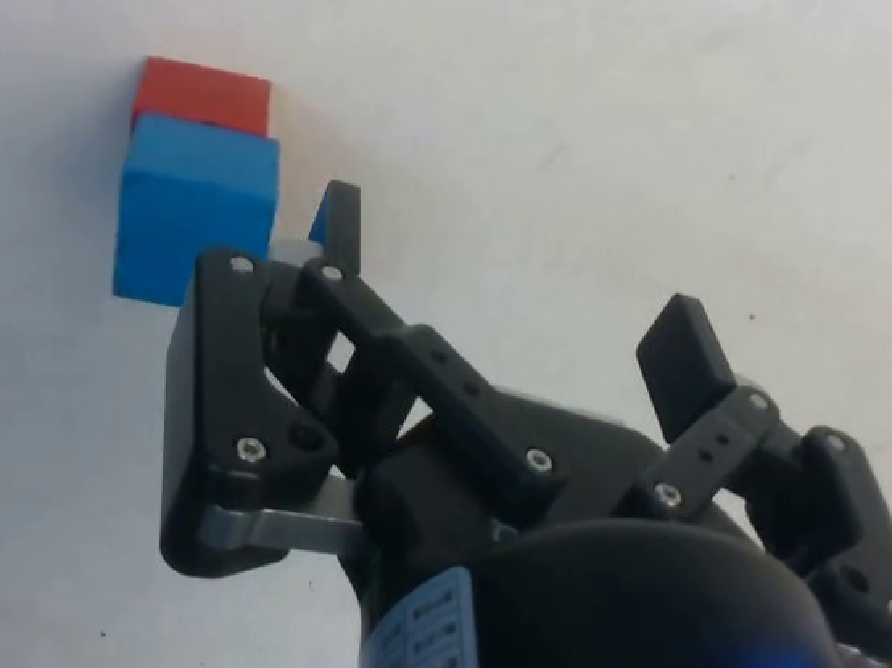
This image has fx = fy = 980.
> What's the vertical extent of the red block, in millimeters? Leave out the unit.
45
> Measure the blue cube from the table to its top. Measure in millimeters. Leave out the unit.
99
